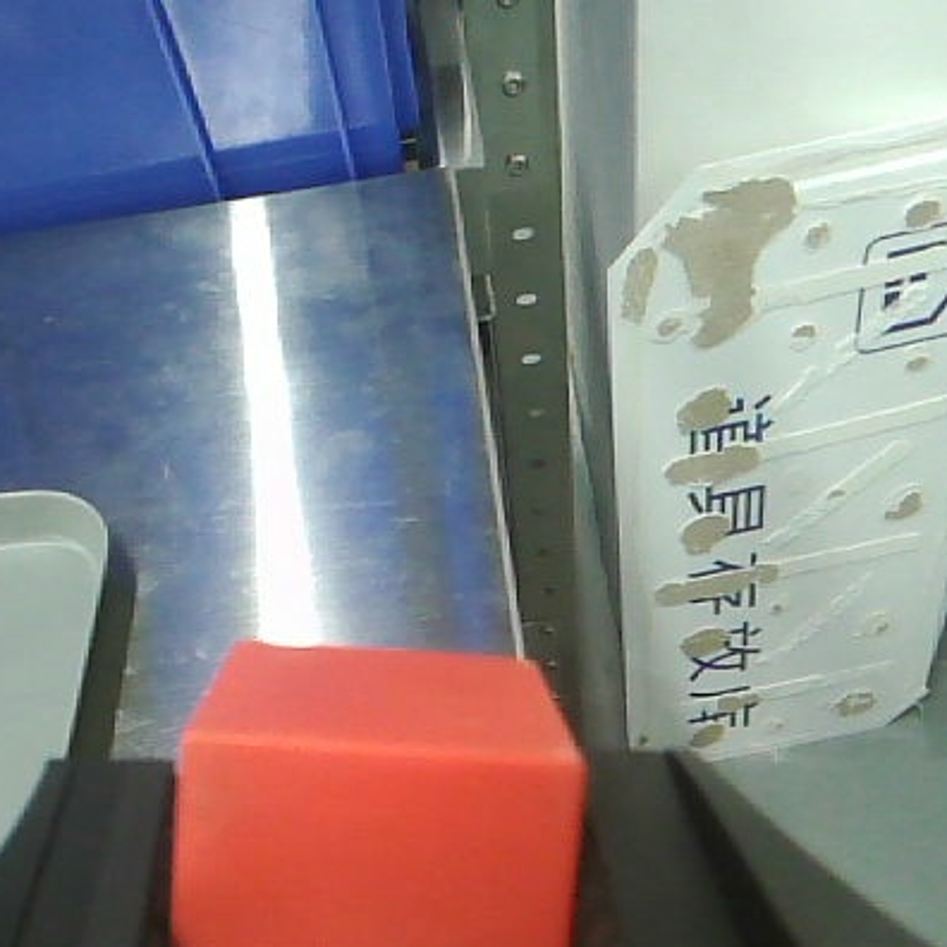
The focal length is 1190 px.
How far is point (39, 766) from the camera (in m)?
0.344
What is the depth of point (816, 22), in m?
0.701
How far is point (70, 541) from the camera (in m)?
0.403
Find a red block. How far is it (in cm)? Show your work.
Pixel: (381, 799)
Opposite edges: (174, 868), (573, 897)
Apparent size = √((573 - 174)² + (897 - 868)²) = 400 px
Actual size ≈ 3.3 cm
Distance = focal length × actual size / apparent size = 1190 × 3.3 / 400 = 9.8 cm
